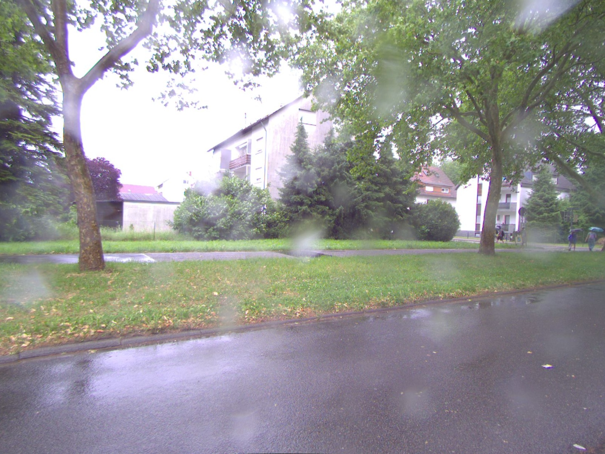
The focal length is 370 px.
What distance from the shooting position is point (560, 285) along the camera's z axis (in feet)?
34.8

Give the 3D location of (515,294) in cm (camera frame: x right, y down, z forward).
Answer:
(550, 169, 989)

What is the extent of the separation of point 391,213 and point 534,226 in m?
24.3

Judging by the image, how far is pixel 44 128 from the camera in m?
18.3

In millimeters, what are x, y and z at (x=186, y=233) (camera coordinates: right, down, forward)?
(-7467, 392, 23648)

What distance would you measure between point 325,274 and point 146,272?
13.5ft

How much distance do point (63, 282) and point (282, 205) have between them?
23.6m

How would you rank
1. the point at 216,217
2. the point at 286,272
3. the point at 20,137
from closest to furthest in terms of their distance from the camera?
the point at 286,272
the point at 20,137
the point at 216,217

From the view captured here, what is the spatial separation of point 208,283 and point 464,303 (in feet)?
19.3

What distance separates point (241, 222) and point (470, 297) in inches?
718

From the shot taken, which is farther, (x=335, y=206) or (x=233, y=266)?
(x=335, y=206)

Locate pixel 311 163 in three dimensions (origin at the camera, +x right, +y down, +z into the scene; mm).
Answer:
(704, -4978, 30625)

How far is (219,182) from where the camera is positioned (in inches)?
1034

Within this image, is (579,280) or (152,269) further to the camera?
(579,280)

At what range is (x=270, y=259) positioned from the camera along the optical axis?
1102 cm

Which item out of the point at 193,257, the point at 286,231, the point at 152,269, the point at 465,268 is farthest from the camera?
the point at 286,231

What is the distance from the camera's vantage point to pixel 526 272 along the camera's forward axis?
37.2 feet

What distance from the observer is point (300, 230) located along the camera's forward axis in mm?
29733

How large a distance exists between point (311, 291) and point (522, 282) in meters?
6.32

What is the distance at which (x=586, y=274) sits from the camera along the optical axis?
40.6ft

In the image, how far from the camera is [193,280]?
7618mm

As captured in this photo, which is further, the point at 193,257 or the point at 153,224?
the point at 153,224

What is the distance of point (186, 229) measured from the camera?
2389 cm
